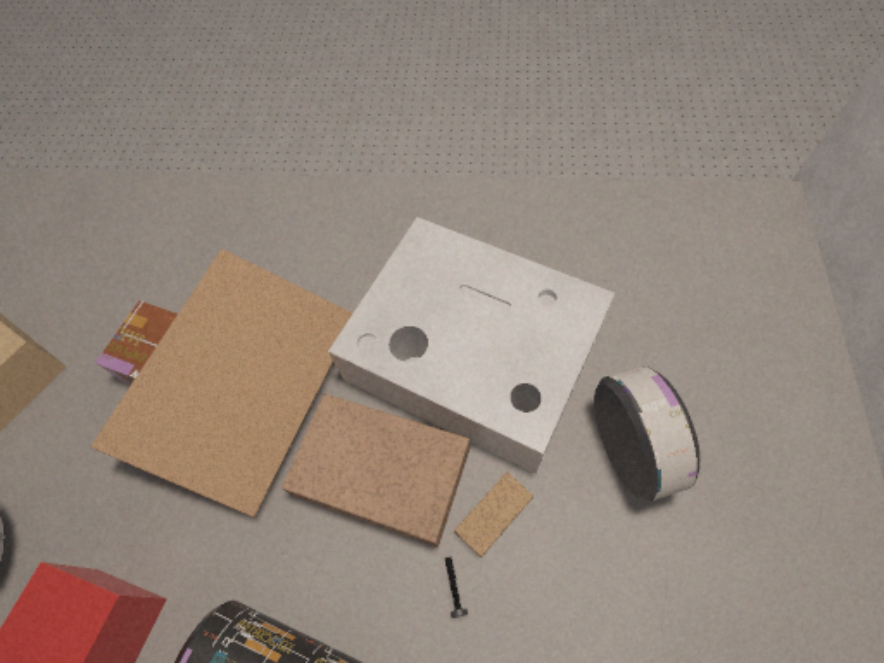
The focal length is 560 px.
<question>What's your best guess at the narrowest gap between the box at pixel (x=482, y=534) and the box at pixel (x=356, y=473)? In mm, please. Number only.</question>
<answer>7</answer>
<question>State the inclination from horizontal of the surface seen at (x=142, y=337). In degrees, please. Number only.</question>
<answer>0</answer>
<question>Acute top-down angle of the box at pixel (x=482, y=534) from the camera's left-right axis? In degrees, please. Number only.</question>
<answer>46</answer>
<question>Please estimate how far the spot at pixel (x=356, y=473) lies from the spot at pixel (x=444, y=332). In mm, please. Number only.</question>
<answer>117</answer>
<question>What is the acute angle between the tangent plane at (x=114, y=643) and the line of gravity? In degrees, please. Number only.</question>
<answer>0</answer>
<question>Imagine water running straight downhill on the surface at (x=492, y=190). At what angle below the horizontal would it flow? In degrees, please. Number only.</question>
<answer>0</answer>
